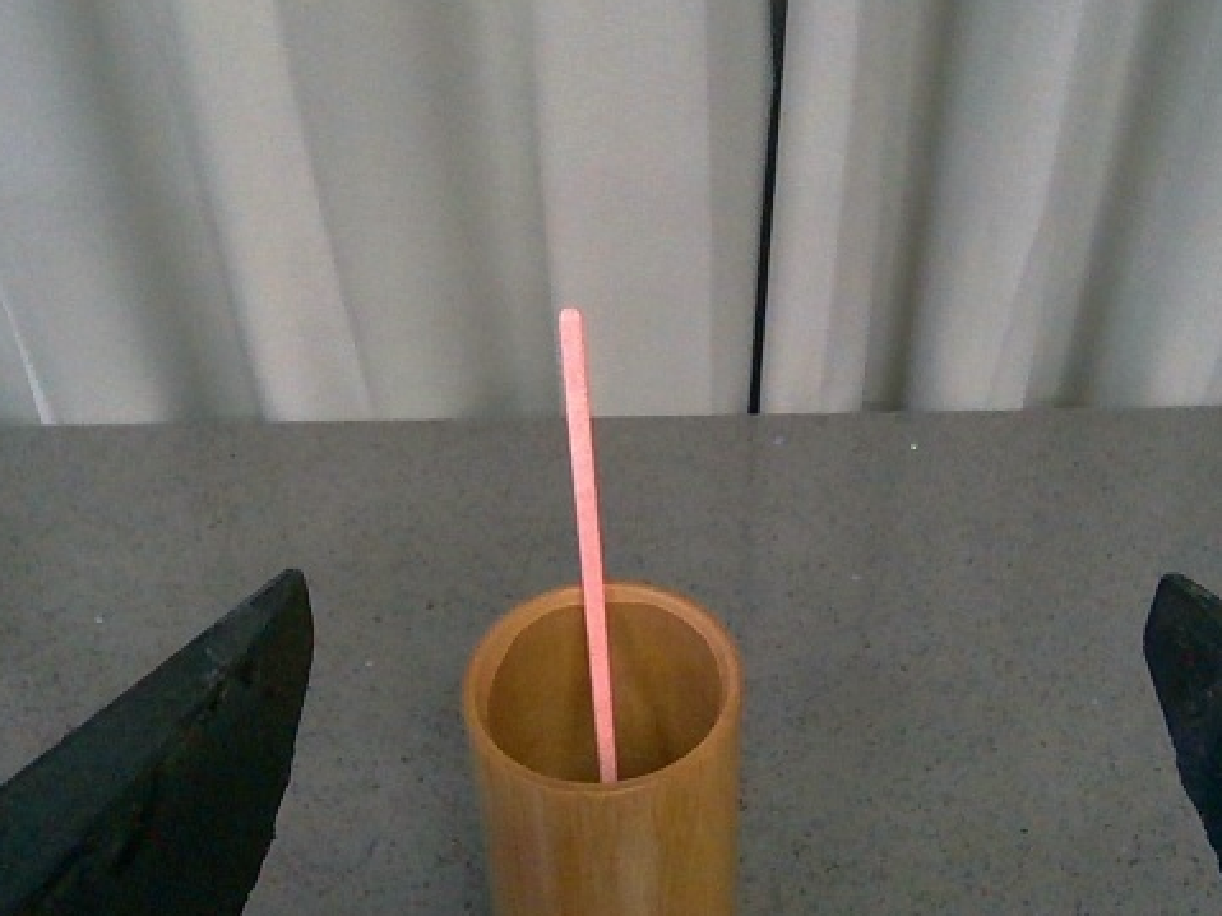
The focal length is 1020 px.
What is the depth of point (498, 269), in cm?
63.1
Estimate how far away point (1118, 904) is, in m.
0.362
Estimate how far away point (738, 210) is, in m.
0.589
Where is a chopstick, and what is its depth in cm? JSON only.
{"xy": [582, 511], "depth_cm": 31.0}
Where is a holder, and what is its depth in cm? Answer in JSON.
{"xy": [603, 817], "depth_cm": 26.1}
